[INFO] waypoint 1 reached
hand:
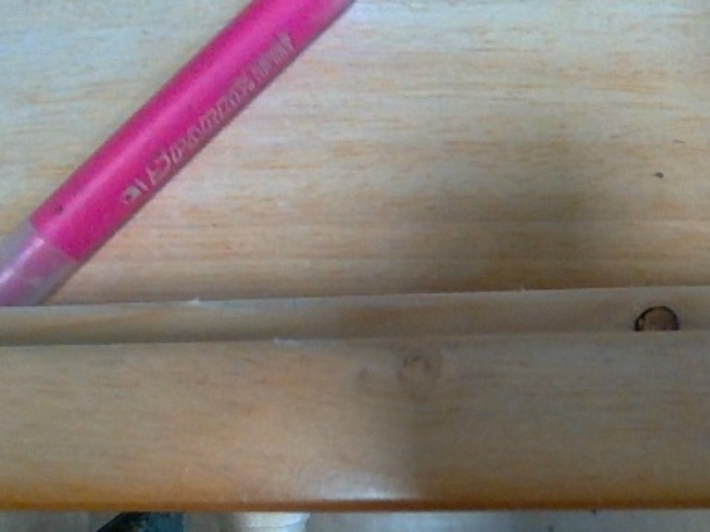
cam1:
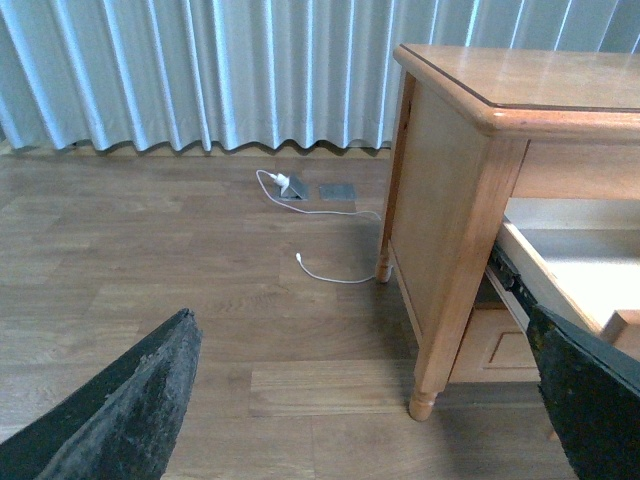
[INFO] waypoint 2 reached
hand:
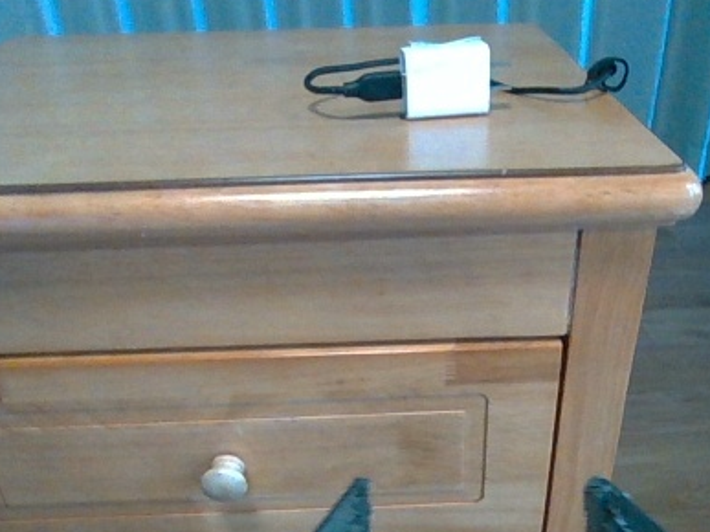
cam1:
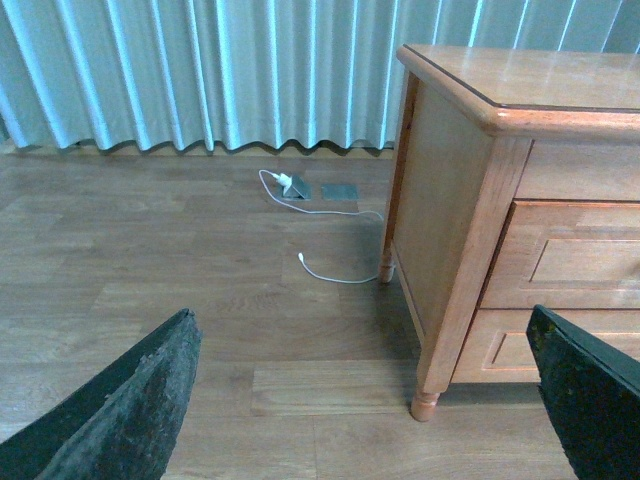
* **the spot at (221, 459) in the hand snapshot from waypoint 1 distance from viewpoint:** 7 cm
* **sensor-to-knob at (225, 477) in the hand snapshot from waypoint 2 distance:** 39 cm
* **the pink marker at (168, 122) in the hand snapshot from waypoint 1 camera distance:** 16 cm
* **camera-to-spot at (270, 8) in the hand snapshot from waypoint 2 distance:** 139 cm
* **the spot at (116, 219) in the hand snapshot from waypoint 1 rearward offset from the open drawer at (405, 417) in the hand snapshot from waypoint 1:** 9 cm
